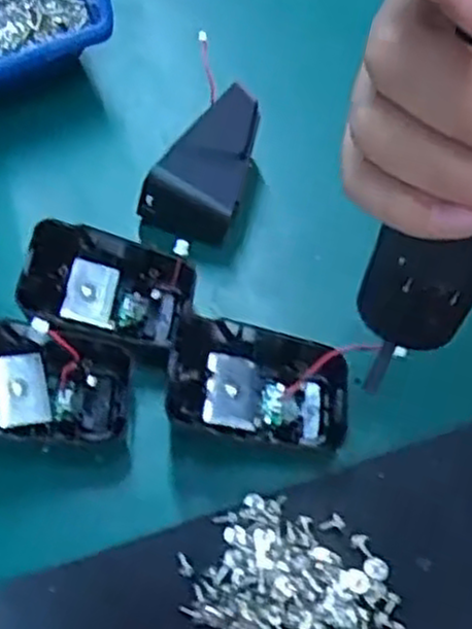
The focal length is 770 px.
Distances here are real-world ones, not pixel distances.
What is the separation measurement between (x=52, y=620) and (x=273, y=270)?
16.7 centimetres

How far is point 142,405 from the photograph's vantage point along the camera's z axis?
310 millimetres

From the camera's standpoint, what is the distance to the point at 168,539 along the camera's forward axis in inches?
11.16

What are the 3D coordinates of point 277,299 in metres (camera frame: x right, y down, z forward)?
(0.018, -0.007, 0.333)

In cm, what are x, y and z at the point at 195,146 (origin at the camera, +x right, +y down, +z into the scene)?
(-1.7, -7.0, 31.8)

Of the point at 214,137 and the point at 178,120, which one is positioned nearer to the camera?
the point at 214,137

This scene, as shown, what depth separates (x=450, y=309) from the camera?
0.231 metres

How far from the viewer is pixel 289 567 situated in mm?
280

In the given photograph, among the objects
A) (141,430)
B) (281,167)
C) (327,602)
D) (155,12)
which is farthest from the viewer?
(155,12)

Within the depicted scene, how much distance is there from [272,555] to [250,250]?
132mm

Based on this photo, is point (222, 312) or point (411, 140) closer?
point (411, 140)

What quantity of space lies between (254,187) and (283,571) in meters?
0.169

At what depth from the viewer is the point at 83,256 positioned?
317 mm

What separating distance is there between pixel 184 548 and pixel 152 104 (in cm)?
22.0

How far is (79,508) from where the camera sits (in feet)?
0.957

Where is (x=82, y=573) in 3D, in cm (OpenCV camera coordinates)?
(-5.5, 9.3, 27.7)

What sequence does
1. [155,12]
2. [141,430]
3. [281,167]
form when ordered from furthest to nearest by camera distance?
[155,12] → [281,167] → [141,430]

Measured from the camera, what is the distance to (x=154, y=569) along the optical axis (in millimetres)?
278

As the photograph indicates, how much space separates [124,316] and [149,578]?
0.336ft

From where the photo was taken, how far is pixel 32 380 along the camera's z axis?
295 millimetres

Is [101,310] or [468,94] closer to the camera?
[468,94]

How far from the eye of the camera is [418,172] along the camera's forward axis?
19.1cm

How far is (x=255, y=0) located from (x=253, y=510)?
11.10 inches
